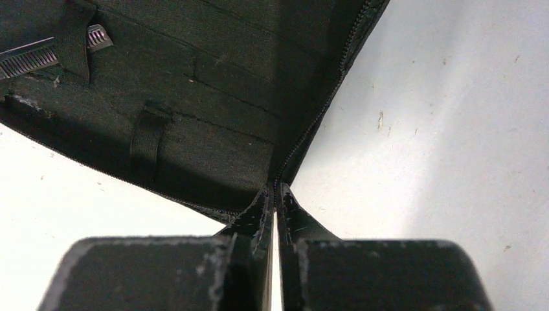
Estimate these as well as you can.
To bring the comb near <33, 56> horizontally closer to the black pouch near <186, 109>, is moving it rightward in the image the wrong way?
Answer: No.
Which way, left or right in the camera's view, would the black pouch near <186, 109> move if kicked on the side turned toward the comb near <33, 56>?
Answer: Right.
